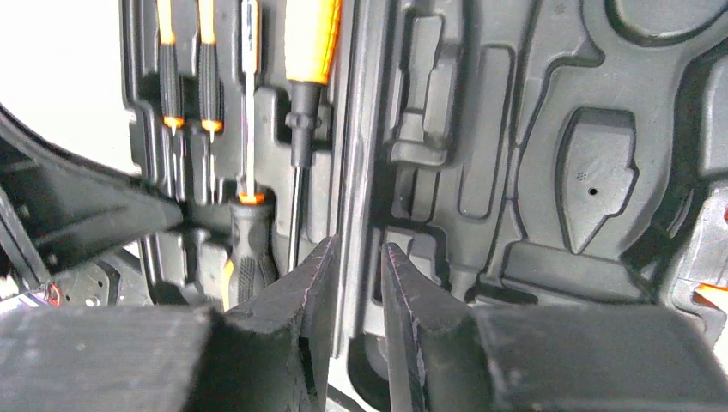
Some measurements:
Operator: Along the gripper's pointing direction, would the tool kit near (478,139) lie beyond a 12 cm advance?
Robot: No.
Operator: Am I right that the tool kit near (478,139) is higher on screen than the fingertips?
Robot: Yes.
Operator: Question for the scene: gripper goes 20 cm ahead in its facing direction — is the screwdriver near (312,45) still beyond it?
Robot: No.
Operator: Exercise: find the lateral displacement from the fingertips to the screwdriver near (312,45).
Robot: Left 2.3 cm.
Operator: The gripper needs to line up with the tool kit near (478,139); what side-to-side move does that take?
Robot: Right 5.4 cm.
